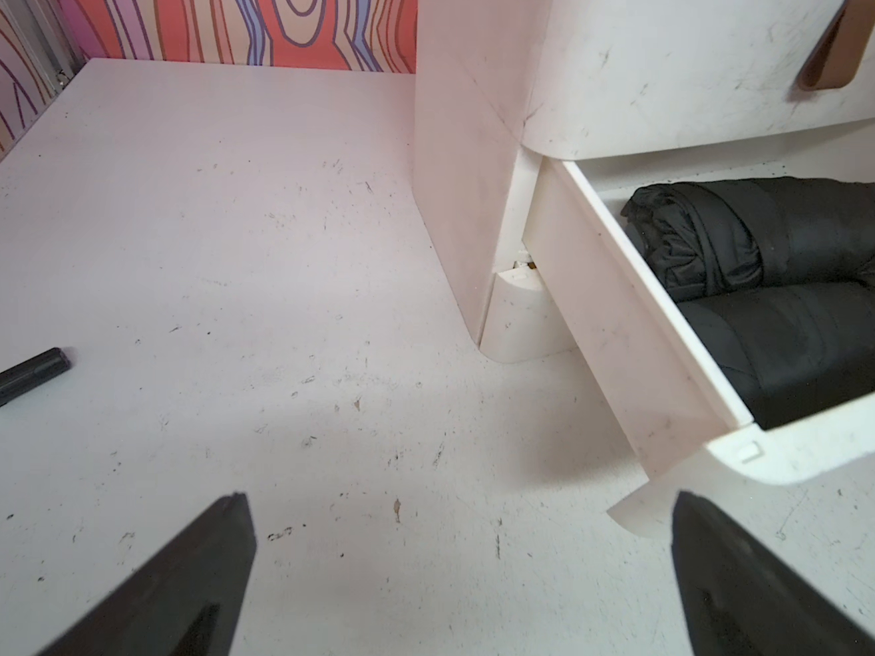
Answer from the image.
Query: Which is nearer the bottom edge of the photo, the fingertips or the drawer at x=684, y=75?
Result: the fingertips
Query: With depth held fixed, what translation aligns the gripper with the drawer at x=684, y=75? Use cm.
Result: 9.0 centimeters to the right and 7.2 centimeters up
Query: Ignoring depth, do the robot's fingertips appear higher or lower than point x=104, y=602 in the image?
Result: higher
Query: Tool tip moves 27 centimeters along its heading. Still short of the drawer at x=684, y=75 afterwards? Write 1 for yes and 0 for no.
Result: 0
